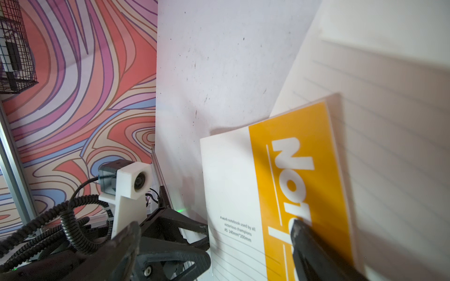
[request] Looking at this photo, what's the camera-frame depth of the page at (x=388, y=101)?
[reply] 6.1 cm.
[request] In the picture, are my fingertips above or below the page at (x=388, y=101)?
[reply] Below.
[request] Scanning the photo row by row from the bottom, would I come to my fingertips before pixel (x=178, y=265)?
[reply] No.
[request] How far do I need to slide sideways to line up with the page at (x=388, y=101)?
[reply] 6.5 cm to the right.
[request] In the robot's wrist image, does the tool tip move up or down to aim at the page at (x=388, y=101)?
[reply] Up.
